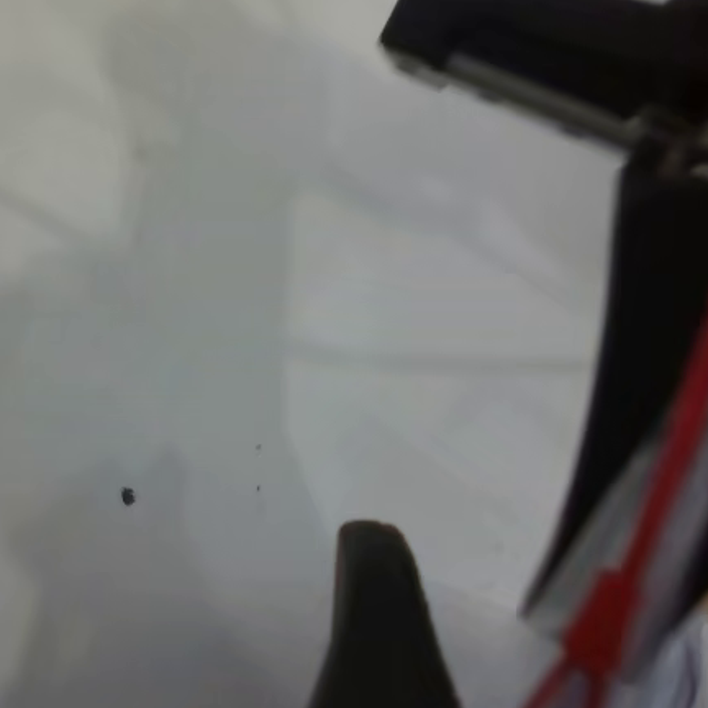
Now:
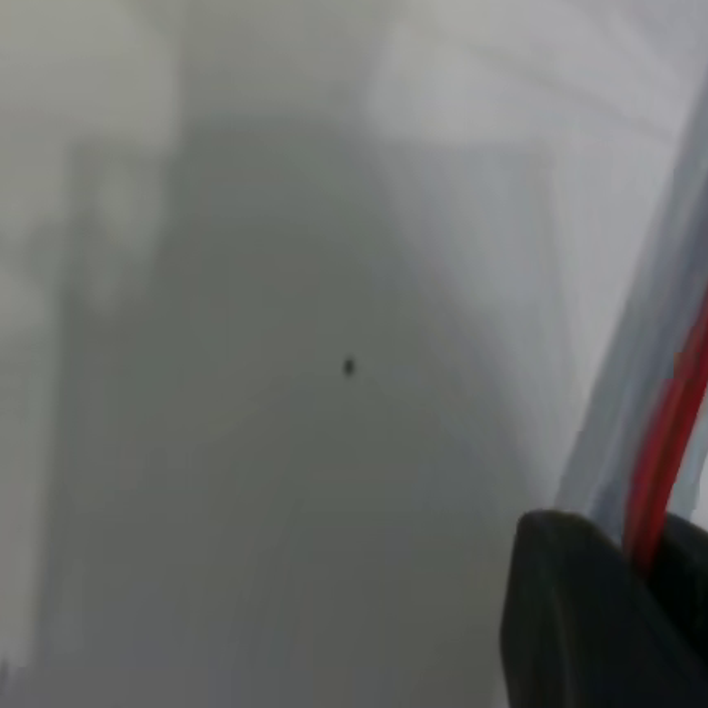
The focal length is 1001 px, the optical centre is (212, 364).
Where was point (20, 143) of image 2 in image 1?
out of view
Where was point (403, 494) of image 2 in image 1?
[152, 697]
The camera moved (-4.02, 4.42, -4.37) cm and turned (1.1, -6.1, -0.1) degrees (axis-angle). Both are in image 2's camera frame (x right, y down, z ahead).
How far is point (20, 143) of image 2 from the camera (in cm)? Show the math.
Same point in image 1: out of view, so can't triangulate
Depth by eye: about 24.6 cm
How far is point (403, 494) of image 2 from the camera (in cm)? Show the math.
Same point in image 1: (152, 697)
Lens distortion: small
With the camera's turn undone = (152, 697) rotated by (-1.1, 6.1, 0.1) degrees = (258, 718)
Shift in y = 718 - 494 = 224 px
Pixels from centre = 718 - 364 = 354 px
Depth = (focal length * move down - pixels from centre * move ahead) / shift = (1001 * 4.42 - 354 * (-4.37)) / 224 = (4424.42 - (-1546.98)) / 224 = 5971.4 / 224 = 26.7 cm
